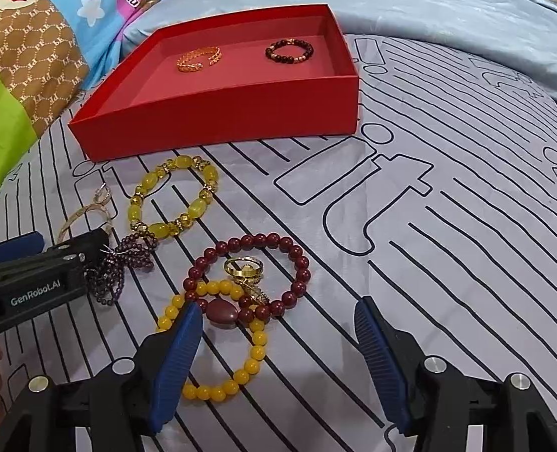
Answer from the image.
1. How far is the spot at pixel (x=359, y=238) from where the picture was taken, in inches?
~6.8 inches
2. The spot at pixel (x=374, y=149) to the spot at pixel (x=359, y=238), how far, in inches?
~3.1 inches
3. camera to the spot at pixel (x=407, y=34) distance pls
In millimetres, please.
~332 millimetres
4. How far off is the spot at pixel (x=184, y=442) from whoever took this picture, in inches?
~4.6 inches
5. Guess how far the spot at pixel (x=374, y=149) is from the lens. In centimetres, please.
~21.3 centimetres
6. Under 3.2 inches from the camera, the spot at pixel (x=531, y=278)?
no
